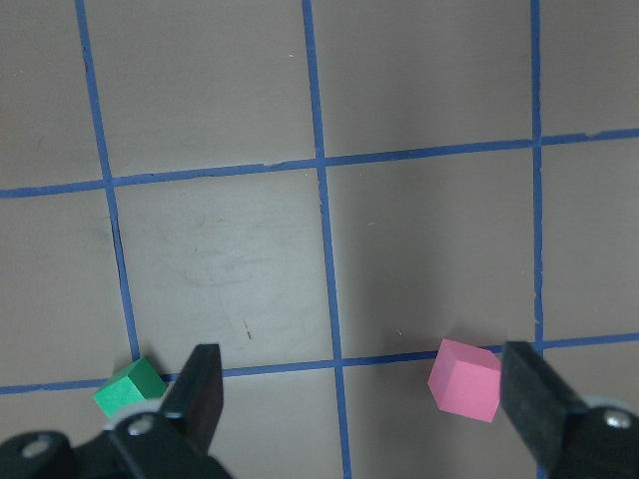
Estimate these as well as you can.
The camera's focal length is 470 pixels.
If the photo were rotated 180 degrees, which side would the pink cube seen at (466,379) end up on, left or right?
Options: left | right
left

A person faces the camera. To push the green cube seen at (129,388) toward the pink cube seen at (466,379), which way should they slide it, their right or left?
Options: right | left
left

